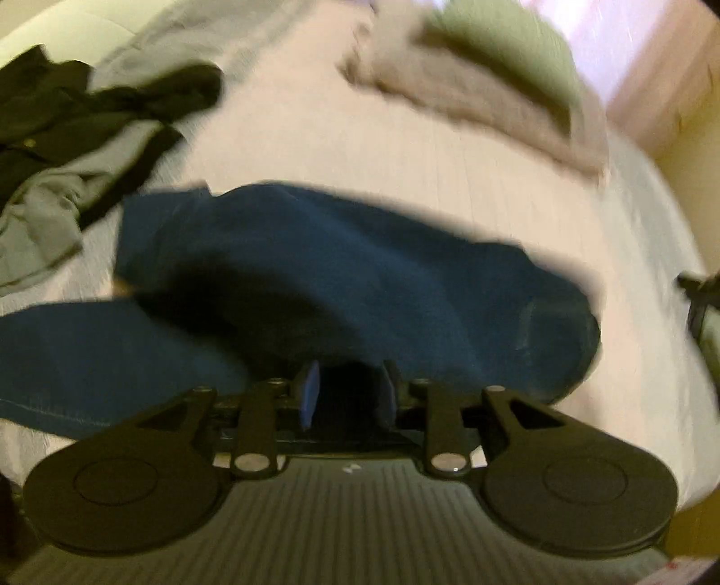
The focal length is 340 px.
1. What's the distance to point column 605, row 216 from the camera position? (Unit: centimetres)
I'd estimate 63.3 cm.
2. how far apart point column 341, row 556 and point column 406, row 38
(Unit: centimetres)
Just about 78.2 cm.
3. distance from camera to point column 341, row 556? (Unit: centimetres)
4.3 cm from the camera.
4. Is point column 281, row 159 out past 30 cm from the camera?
yes
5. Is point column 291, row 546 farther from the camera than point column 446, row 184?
no
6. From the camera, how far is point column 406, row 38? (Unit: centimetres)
53.9 cm from the camera.
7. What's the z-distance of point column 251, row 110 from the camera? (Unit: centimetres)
Depth: 51.6 cm.
